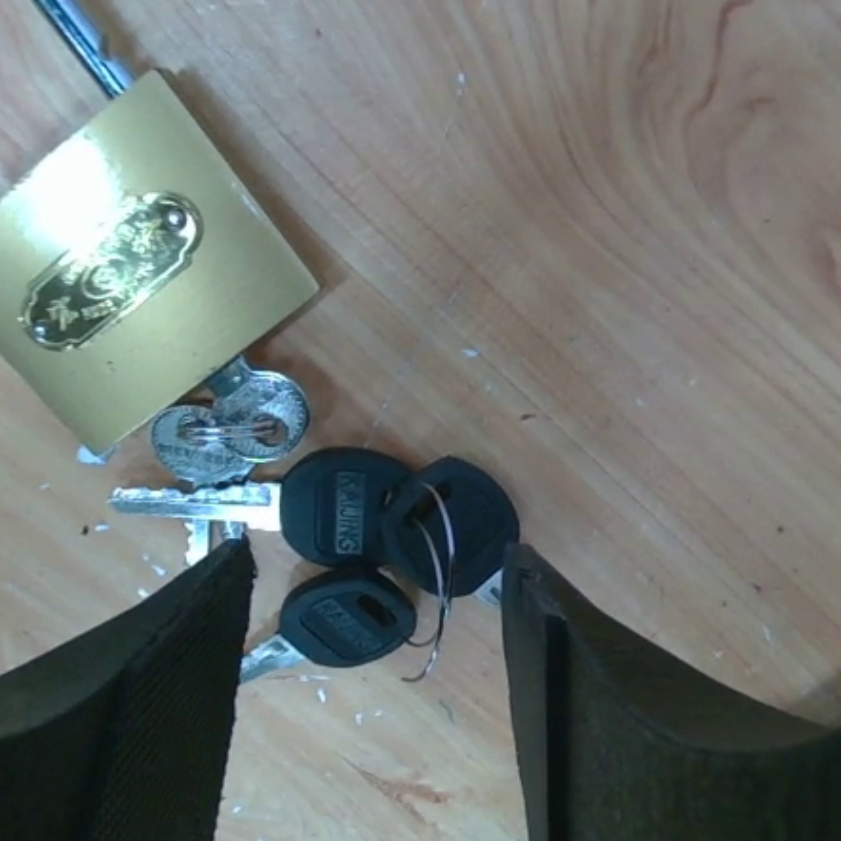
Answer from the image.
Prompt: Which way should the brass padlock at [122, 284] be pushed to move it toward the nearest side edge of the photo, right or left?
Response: Left.

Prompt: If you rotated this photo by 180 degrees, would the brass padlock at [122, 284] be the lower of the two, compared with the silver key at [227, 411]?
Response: Yes.

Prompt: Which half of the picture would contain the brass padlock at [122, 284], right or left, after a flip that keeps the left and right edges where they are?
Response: Left.

